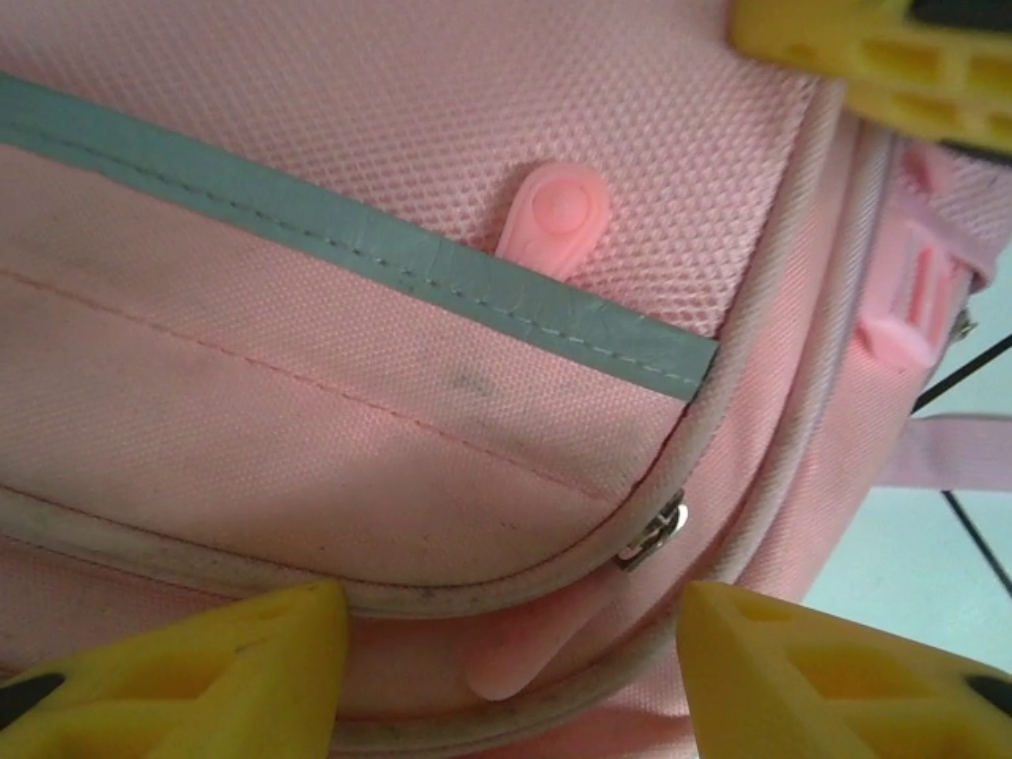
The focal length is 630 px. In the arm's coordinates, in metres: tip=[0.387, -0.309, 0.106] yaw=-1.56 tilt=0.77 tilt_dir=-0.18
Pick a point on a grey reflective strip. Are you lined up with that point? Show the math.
Grey reflective strip: pixel (396, 253)
Going straight down, the gripper lands at: (499, 607)
Error right in the image ≈ -0.019 m
Error up in the image ≈ 0.050 m
Image right, in the arm's axes = (cos(yaw), sin(yaw)) = (cos(-1.56), sin(-1.56)) = (0.011, -1.000)
Image up, in the arm's axes = (-sin(yaw), cos(yaw)) = (1.000, 0.011)
Move = error right · image right + error up · image up = -0.019 · (0.011, -1.000) + 0.050 · (1.000, 0.011) = (0.050, 0.020) m
New position = tip + move = (0.387, -0.309) + (0.050, 0.020) = (0.437, -0.289) m
Length of the move = √(0.050² + 0.020²) = 0.054 m
Lined up (within 0.02 m)? 0.054 ≥ 0.02, so no
